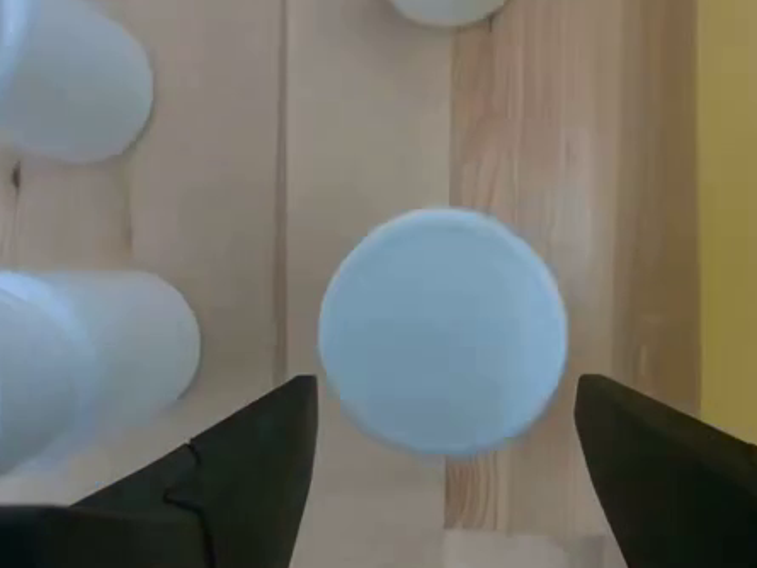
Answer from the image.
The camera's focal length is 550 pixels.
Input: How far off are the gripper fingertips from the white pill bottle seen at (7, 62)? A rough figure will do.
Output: 103 millimetres
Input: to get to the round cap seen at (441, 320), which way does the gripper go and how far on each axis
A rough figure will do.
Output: 4 millimetres left, 26 millimetres up, 24 millimetres back
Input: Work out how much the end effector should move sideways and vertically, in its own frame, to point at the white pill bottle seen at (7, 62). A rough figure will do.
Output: 82 millimetres left, 61 millimetres up
